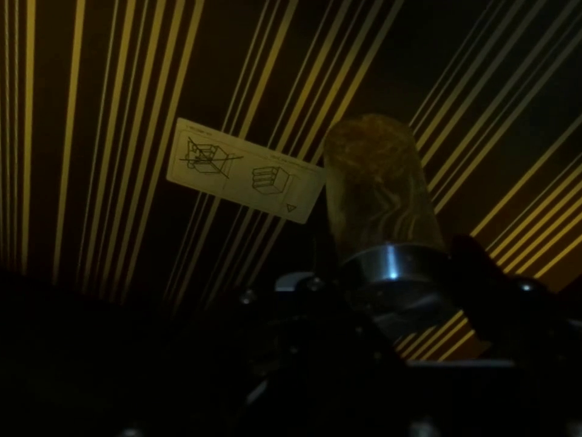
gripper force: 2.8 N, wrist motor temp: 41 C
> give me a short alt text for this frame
Dark close-up of a translucent rounded object and a printed label against a striped surface.
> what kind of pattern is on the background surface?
It has yellowish stripes of varying widths on a dark background, a bit like a barcode.
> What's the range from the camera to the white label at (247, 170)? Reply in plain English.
Roughly 29.4 cm.
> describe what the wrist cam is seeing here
A dim view of a rounded, cloudy translucent object with a shiny metallic band, next to a pale label with line drawings on a dark surface with yellowish stripes.
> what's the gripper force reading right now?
2.8 N
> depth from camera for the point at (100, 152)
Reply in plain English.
It's about 29.6 cm away.
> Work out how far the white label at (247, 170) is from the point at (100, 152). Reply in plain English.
roughly 9.6 cm
